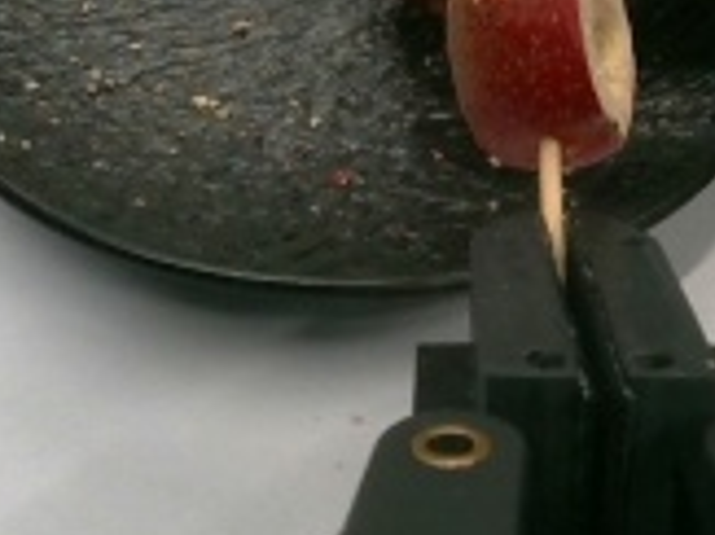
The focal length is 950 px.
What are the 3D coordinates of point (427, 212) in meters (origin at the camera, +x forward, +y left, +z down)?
(0.199, -0.015, -0.012)

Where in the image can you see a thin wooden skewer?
(550, 186)

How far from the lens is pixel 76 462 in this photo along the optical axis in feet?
0.580

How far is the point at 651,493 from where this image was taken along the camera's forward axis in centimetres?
7.6

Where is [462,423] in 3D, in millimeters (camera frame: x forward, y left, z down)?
(75, -8, 12)

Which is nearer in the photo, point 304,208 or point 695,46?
point 304,208

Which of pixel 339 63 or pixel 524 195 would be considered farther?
pixel 339 63

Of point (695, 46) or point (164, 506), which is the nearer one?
point (164, 506)

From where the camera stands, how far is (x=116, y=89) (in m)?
0.225

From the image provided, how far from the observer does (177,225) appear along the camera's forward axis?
18.9 centimetres

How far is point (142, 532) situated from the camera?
168mm

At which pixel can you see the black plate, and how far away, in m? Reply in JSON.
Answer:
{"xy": [164, 46], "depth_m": 0.239}

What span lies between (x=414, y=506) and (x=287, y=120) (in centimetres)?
16.8

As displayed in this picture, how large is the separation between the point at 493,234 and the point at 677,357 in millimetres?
37

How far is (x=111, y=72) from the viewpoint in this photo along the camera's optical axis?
0.229 m

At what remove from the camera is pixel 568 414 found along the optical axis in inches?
3.09

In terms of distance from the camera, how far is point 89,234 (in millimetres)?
181

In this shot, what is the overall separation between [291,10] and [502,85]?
14.6 cm
